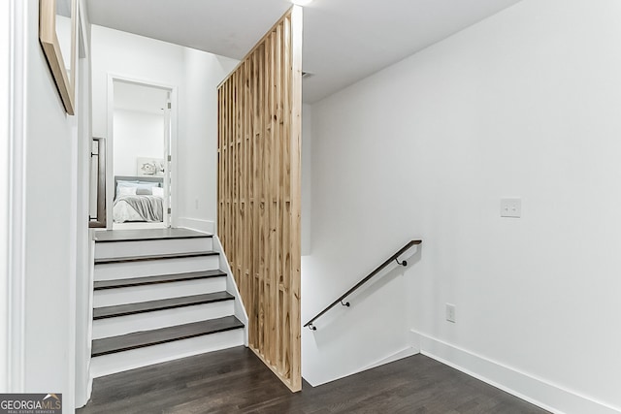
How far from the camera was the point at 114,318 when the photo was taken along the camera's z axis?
2.75 metres

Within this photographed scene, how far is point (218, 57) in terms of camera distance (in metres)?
4.04

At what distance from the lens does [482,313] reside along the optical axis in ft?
8.12

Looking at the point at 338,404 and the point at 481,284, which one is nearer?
the point at 338,404

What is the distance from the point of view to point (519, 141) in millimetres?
2270

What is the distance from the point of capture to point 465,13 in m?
2.40

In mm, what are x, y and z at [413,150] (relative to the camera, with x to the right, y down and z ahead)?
(897, -489, 3066)

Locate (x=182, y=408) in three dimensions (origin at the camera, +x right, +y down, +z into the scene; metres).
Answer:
(-0.74, 1.18, 2.06)

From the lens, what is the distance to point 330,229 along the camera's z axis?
14.4ft

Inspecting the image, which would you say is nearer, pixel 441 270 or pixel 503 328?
pixel 503 328

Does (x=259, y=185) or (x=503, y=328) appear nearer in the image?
(x=503, y=328)

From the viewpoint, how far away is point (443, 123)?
109 inches

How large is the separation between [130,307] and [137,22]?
2.19 metres

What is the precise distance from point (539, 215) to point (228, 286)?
2.63 meters

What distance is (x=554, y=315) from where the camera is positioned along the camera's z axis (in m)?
2.09

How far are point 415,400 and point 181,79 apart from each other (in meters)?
4.99

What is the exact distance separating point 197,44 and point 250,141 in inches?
34.3

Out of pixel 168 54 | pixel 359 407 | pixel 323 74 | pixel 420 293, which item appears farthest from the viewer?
pixel 168 54

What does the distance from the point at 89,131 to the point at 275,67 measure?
1.37 meters

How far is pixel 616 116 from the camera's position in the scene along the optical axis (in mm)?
1837

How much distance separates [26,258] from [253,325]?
2.43 m

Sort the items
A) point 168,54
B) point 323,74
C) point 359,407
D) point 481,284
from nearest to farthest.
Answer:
point 359,407 → point 481,284 → point 323,74 → point 168,54

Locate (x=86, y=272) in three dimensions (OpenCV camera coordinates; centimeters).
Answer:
(-144, 42, 227)
